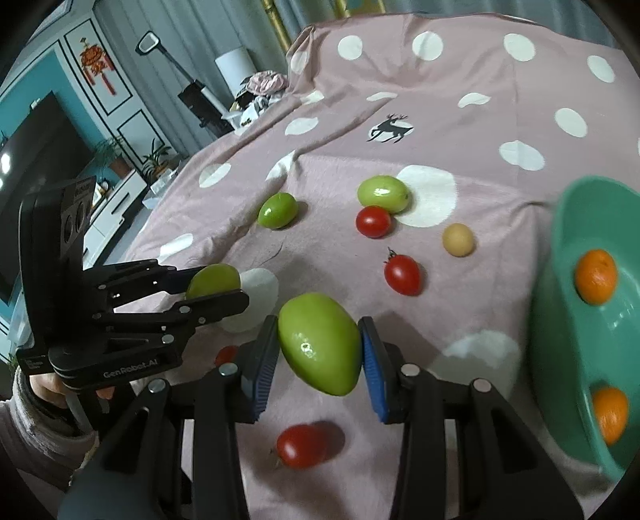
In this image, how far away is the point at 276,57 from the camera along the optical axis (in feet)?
3.003

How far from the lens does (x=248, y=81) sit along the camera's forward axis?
65.7 centimetres

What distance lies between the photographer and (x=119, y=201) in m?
1.478

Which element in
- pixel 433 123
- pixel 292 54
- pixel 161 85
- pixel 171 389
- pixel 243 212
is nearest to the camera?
pixel 171 389

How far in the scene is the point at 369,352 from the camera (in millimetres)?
94

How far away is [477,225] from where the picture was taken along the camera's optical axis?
17.9 centimetres

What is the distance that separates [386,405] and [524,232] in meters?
0.168

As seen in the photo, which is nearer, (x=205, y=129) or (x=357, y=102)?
(x=357, y=102)

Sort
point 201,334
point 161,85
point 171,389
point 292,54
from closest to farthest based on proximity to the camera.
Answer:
point 171,389 → point 201,334 → point 292,54 → point 161,85

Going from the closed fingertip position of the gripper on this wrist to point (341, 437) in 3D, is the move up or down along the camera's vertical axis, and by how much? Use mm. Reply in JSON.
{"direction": "down", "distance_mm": 76}

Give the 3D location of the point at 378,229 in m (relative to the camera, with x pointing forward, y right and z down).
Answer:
(0.207, 0.049, -0.028)

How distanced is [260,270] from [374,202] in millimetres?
129

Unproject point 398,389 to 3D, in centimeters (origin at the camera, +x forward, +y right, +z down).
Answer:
(6.9, 2.5, 4.2)

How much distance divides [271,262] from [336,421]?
6.27 inches

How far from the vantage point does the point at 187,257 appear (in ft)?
0.800

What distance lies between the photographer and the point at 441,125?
0.298 meters

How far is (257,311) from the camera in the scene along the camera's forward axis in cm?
21.1

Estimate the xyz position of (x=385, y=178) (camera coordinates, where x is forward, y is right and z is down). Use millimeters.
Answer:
(214, 59, -77)

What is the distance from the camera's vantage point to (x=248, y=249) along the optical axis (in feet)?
0.849

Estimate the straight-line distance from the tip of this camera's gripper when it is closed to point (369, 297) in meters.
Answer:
0.067

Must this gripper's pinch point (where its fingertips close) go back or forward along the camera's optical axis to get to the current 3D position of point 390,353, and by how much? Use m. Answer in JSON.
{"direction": "back", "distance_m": 0.041}

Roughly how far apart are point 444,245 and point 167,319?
204mm

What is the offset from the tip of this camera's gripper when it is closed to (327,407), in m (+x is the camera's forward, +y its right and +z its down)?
(0.014, 0.003, 0.061)

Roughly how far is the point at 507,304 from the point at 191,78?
1.584 m

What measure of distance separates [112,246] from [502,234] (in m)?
2.333

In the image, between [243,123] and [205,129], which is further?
[205,129]

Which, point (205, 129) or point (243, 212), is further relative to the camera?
point (205, 129)
